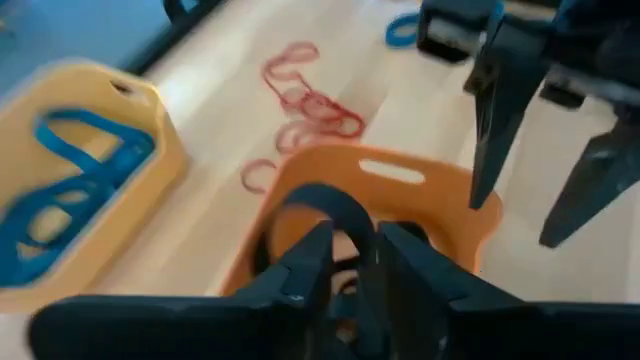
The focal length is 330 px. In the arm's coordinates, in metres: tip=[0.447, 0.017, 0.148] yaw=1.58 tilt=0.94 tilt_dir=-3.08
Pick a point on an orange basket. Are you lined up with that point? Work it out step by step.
Orange basket: pixel (407, 188)
Where the gripper would land if it went straight down: (353, 310)
Offset right in the picture ≈ 0.044 m
Offset up in the picture ≈ 0.086 m
Picture right, in the arm's axes = (cos(yaw), sin(yaw)) = (cos(1.58), sin(1.58)) = (-0.009, 1.000)
Picture up, in the arm's axes = (-sin(yaw), cos(yaw)) = (-1.000, -0.009)
Move = offset right * picture right + offset up * picture up = 0.044 * (-0.009, 1.000) + 0.086 * (-1.000, -0.009) = (-0.086, 0.043) m
Goal = tip + move = (0.447, 0.017) + (-0.086, 0.043) = (0.361, 0.060) m
Distance to move = sqrt((-0.086)^2 + 0.043^2) = 0.096 m
Lined up (within 0.02 m)? 0.096 >= 0.02, so no
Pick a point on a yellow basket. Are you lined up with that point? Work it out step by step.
Yellow basket: pixel (98, 89)
Where the gripper would land if it went straight down: (353, 310)
Offset right in the picture ≈ -0.235 m
Offset up in the picture ≈ 0.201 m
Picture right, in the arm's axes = (cos(yaw), sin(yaw)) = (cos(1.58), sin(1.58)) = (-0.009, 1.000)
Picture up, in the arm's axes = (-sin(yaw), cos(yaw)) = (-1.000, -0.009)
Move = offset right * picture right + offset up * picture up = -0.235 * (-0.009, 1.000) + 0.201 * (-1.000, -0.009) = (-0.199, -0.237) m
Goal = tip + move = (0.447, 0.017) + (-0.199, -0.237) = (0.248, -0.220) m
Distance to move = sqrt((-0.199)^2 + (-0.237)^2) = 0.309 m
Lined up (within 0.02 m)? 0.309 >= 0.02, so no
